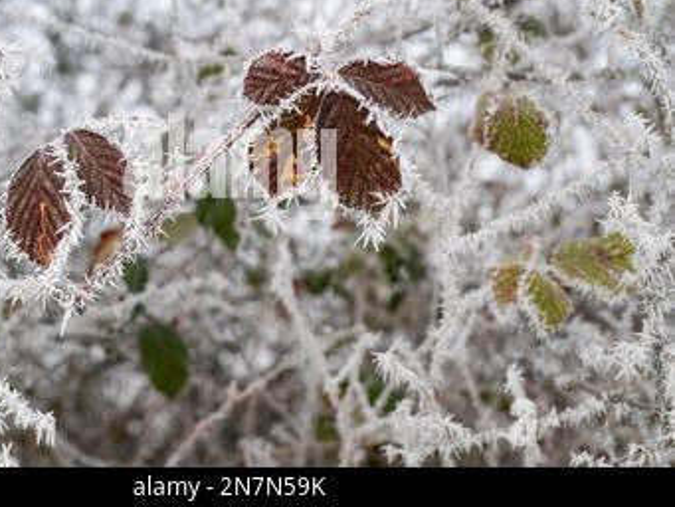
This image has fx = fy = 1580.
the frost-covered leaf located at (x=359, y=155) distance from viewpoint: 58.9 cm.
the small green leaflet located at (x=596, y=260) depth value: 73.6 cm.
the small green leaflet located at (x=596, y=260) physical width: 2.2 cm.
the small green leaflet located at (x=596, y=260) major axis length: 3.6 cm.
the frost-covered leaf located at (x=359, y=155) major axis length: 4.7 cm.
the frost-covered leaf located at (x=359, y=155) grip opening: 2.7 cm.
